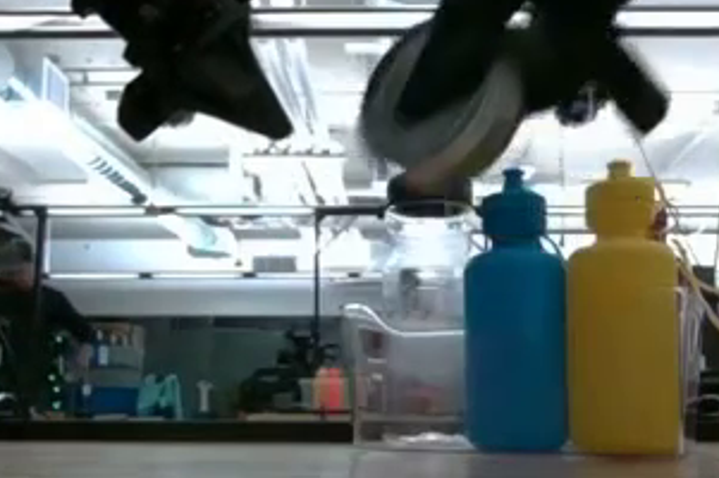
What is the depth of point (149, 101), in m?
0.55
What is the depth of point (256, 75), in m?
0.48
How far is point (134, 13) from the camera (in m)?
0.45
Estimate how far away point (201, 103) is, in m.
0.48
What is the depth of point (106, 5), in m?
0.46
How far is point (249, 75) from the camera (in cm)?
48.0
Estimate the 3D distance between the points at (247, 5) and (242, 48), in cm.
2.5
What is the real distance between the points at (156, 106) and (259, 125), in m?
0.11
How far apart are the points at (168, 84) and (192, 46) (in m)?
0.06
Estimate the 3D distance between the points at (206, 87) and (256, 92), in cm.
3.1
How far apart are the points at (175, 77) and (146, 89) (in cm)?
5.3
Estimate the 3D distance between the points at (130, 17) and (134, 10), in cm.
0.6
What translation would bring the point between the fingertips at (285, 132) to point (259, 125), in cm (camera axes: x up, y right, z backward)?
0.2, -1.5, 0.9
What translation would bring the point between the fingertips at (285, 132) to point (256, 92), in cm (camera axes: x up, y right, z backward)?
2.1, -1.5, 1.6
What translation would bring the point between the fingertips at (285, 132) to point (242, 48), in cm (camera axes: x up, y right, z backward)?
4.6, -2.3, 2.1
